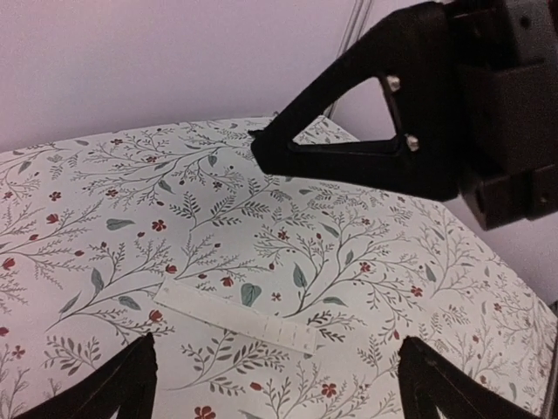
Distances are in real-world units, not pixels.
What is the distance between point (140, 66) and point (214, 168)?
0.691 ft

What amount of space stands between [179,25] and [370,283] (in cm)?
46.5

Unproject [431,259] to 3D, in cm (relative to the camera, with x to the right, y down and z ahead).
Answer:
(22.3, 7.8, 38.6)

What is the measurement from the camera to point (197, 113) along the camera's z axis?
20.90 inches

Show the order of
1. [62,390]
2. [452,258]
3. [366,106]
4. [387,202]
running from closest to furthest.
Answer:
1. [62,390]
2. [452,258]
3. [387,202]
4. [366,106]

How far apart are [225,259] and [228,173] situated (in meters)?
0.157

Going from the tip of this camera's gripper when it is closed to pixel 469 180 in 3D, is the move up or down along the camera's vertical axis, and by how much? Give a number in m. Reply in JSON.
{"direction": "up", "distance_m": 0.060}

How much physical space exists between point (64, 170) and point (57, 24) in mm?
207

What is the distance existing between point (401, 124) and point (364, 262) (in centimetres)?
28.6

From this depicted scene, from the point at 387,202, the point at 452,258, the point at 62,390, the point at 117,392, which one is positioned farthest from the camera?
the point at 387,202

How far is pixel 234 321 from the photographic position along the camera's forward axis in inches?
9.66

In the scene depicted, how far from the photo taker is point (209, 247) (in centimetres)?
30.4

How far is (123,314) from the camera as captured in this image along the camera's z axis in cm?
21.8

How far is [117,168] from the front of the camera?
35.8 centimetres

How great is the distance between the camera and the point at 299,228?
366 mm

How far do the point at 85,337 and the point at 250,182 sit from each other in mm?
288

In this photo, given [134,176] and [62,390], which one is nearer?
[62,390]

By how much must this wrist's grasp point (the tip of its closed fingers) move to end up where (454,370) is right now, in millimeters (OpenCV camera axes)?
(50, -5, -28)

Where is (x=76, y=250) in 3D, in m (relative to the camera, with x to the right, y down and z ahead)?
(-0.200, 0.044, 0.249)

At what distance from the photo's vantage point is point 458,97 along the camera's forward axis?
0.073 m

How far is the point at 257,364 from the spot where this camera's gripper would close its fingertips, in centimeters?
15.0

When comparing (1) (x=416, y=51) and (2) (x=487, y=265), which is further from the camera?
(2) (x=487, y=265)

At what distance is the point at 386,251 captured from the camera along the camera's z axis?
374 mm

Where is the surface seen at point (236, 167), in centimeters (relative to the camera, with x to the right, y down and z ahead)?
(-5.9, -5.7, 43.3)

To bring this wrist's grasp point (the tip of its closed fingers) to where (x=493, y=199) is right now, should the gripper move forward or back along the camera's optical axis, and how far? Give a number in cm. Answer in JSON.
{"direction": "back", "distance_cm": 2.6}

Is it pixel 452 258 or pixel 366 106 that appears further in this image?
pixel 366 106

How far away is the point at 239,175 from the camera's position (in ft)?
1.377
